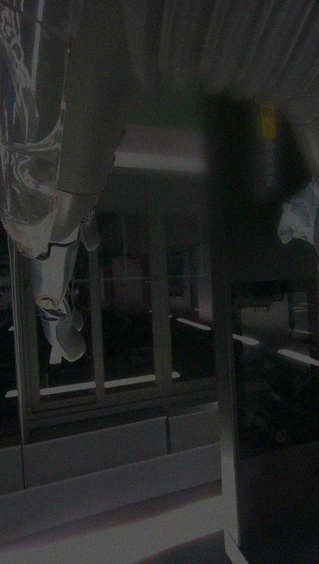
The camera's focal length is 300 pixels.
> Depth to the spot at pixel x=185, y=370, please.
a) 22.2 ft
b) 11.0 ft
b) 11.0 ft
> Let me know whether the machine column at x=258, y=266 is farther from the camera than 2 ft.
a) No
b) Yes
a) No
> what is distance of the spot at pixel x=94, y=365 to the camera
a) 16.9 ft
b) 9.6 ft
b) 9.6 ft
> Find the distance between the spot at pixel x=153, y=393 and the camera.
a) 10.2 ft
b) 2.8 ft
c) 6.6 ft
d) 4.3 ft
a) 10.2 ft
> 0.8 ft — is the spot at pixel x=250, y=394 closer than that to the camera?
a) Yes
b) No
b) No
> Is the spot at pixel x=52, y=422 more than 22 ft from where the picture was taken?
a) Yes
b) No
b) No
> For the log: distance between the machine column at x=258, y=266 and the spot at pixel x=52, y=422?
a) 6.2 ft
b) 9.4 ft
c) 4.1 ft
b) 9.4 ft
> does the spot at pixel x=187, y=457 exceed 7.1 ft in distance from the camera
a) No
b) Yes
b) Yes
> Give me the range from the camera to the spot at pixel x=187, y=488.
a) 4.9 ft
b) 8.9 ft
b) 8.9 ft
